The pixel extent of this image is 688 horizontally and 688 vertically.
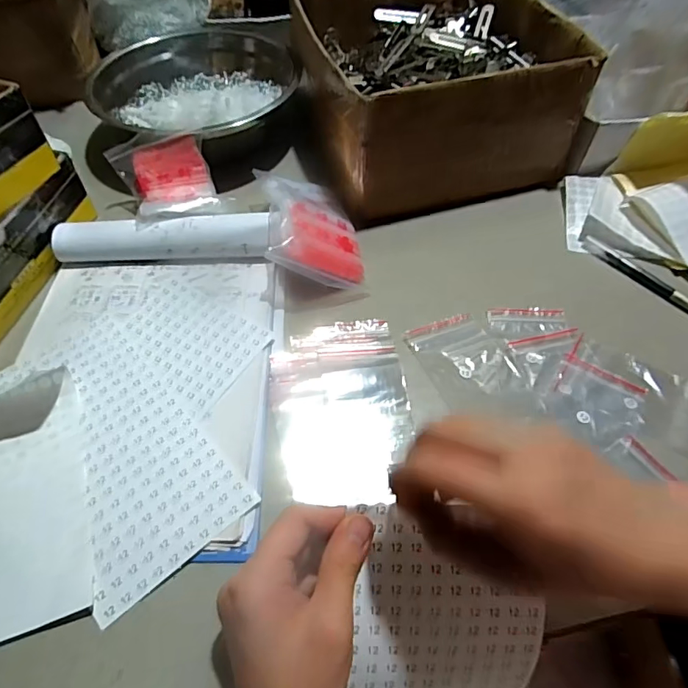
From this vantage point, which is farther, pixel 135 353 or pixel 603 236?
pixel 603 236

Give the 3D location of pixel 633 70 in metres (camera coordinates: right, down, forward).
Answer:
(0.294, -0.278, 0.523)

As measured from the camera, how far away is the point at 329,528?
0.266 meters

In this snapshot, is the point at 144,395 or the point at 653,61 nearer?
the point at 144,395

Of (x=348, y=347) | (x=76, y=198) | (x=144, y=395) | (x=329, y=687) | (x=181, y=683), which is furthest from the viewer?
(x=76, y=198)

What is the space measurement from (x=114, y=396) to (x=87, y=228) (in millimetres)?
175

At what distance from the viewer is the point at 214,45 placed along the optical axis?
0.608m

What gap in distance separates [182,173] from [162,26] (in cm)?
33.8

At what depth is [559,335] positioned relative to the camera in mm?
424

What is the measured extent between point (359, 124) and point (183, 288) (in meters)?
0.221

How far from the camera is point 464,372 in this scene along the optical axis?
40.5 centimetres

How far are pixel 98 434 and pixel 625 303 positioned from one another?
18.70 inches

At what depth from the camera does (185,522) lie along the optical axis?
31.3 cm

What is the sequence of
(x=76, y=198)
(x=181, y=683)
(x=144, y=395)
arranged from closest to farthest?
1. (x=181, y=683)
2. (x=144, y=395)
3. (x=76, y=198)

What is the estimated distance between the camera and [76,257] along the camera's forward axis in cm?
44.7

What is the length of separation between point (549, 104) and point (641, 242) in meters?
0.162

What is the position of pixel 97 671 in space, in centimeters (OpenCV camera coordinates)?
(-14.6, 19.4, 26.3)

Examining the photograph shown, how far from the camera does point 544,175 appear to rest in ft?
1.804

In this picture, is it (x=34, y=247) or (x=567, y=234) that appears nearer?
(x=34, y=247)

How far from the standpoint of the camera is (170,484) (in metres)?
0.330

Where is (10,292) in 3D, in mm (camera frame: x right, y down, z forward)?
(-302, -45, 419)

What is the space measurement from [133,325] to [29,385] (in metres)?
0.095

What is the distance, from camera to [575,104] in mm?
503
